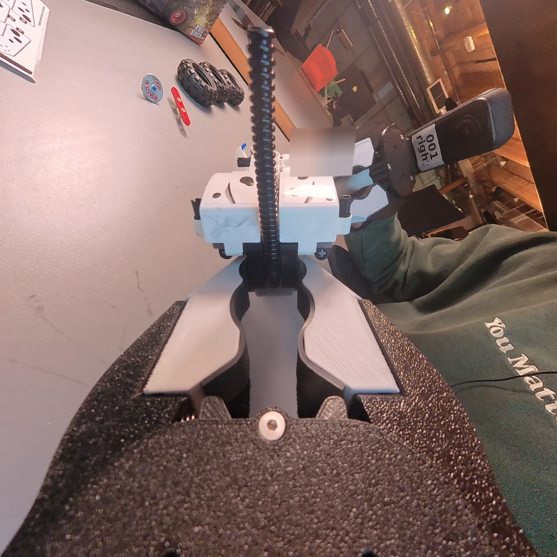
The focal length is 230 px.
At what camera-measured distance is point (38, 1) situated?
193mm

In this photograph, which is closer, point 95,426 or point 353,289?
point 95,426

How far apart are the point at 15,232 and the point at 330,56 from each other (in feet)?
10.82

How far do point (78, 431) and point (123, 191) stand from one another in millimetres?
173

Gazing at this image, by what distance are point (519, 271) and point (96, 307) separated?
0.47m

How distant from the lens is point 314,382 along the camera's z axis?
0.235ft

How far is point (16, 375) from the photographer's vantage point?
0.322 ft

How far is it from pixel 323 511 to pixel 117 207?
198mm

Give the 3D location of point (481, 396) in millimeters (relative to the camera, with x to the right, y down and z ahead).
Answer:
(220, 128, 253)

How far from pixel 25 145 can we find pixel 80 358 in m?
0.13

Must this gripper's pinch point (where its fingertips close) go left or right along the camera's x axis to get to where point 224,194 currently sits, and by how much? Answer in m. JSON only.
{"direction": "left", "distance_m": 0.023}

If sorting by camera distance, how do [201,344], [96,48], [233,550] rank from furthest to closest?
[96,48], [201,344], [233,550]

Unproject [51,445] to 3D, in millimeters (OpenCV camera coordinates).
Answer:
(-94, 69, 97)

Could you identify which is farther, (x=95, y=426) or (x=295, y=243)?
(x=295, y=243)

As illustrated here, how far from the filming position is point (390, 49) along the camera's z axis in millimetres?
4340

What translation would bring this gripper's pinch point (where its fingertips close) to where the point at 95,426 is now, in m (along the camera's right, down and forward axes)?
(-0.043, 0.049, -0.097)

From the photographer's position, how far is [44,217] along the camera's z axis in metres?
0.13

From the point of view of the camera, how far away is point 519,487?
0.658 feet

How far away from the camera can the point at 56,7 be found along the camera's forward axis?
20.7cm

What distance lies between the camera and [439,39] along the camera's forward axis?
14.266 feet

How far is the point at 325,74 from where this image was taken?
2.46m

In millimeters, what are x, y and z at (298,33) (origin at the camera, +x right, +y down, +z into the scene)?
(335, -4014, 3833)

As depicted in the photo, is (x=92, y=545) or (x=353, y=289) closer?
(x=92, y=545)

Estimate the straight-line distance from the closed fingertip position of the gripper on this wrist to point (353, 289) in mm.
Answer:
289

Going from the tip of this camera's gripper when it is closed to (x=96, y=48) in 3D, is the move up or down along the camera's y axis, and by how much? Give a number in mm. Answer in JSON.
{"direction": "up", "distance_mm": 204}

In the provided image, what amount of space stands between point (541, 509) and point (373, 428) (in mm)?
277

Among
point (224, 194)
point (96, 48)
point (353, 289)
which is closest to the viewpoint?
point (224, 194)
